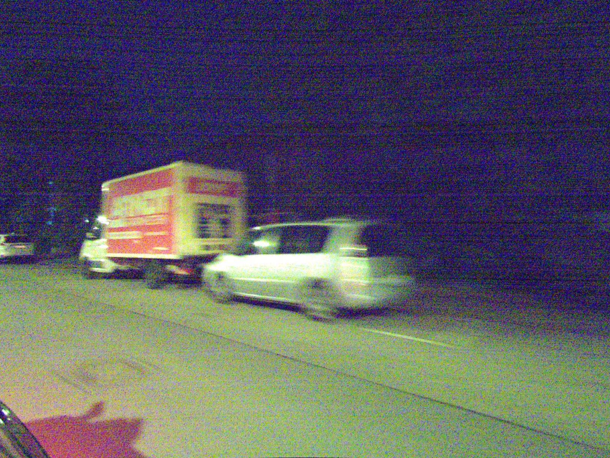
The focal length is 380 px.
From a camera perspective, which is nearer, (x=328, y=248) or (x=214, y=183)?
(x=328, y=248)

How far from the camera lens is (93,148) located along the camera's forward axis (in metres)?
28.3

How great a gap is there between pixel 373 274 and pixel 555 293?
445 centimetres

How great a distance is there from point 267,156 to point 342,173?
1314 cm

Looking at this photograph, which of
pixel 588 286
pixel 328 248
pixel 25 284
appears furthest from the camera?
pixel 25 284

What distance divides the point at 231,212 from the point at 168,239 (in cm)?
187

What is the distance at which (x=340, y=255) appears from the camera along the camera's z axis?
6.06 meters

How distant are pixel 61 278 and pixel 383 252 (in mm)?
12897

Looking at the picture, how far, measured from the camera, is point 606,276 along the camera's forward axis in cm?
702

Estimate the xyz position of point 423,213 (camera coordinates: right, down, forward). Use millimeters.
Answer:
(2855, -368, 9113)

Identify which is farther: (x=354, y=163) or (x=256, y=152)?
(x=256, y=152)

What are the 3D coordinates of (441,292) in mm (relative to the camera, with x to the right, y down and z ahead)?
(3179, 1429, 8825)

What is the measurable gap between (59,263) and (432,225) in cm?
2023

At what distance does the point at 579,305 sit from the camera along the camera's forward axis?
7221 mm

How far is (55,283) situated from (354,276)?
11.3 meters

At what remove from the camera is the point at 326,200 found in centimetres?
1141

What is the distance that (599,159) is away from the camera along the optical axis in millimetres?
8243

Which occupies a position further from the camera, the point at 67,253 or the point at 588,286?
the point at 67,253

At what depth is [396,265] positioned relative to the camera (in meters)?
6.44

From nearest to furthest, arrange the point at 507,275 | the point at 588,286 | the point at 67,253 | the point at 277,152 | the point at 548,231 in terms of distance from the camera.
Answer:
the point at 588,286
the point at 548,231
the point at 507,275
the point at 277,152
the point at 67,253

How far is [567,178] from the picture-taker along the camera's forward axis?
23.3 ft

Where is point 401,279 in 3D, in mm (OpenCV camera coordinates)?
(1668, 841, 6577)

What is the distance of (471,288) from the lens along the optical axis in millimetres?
8592
